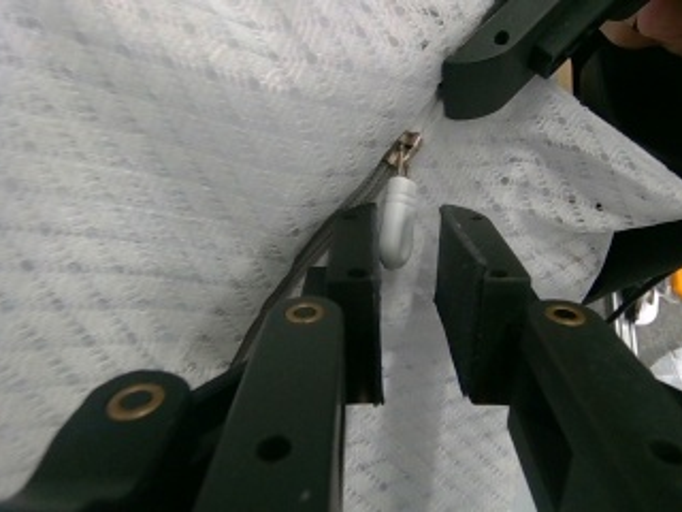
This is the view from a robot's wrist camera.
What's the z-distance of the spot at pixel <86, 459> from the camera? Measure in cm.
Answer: It's roughly 5.1cm from the lens.
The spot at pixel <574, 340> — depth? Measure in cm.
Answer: It's about 6.3cm away.
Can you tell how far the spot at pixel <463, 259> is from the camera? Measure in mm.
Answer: Looks like 87mm.
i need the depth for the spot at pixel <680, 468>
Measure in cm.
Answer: Somewhere near 4.4cm.
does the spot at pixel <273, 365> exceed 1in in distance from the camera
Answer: yes
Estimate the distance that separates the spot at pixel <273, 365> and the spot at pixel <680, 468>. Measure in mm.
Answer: Approximately 48mm.
